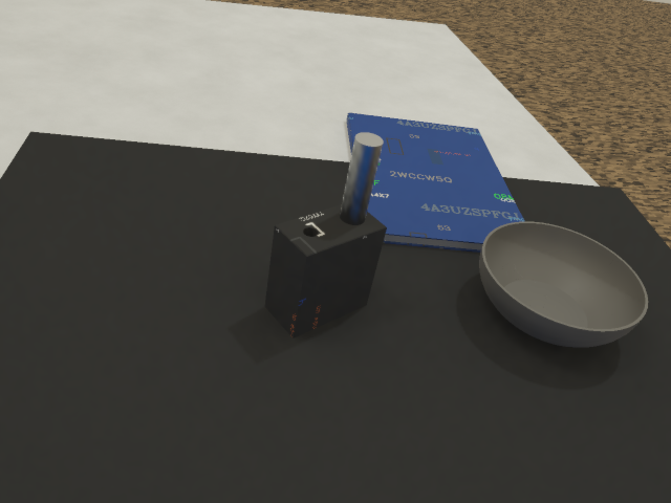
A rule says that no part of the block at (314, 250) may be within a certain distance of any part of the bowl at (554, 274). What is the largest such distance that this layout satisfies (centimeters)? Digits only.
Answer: 7.2
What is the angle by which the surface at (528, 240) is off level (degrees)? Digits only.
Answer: 67
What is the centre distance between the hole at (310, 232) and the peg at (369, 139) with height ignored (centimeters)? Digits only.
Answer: 3.2
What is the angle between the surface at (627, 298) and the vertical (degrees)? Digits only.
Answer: 22
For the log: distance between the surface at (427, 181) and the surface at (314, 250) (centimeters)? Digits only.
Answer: 22.1
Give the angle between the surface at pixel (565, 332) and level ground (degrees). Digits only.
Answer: 82
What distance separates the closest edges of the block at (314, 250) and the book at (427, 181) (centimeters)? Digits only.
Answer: 5.0
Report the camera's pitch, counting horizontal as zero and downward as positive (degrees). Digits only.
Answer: 38
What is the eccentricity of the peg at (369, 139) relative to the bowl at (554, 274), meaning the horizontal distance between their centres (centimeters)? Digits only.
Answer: 14.8
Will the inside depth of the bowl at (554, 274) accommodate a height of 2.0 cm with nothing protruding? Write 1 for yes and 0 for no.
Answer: 1
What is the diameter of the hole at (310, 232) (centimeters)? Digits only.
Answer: 0.9
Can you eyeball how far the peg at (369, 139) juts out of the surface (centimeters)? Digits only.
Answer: 5.3
